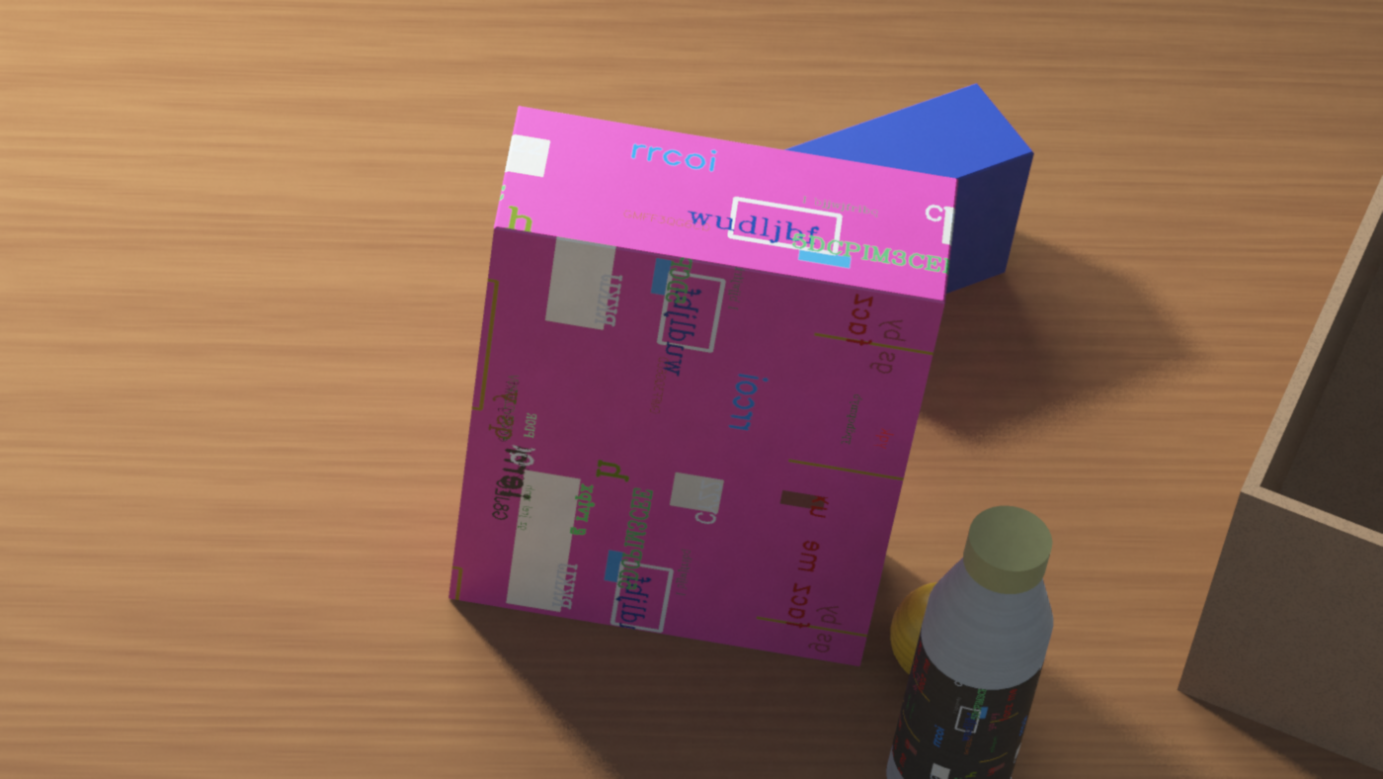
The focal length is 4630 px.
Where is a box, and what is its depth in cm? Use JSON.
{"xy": [697, 384], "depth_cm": 166.5}
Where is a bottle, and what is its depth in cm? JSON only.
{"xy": [978, 654], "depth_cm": 165.4}
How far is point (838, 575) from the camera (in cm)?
173.6
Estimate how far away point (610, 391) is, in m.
1.674
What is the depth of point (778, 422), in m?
1.675
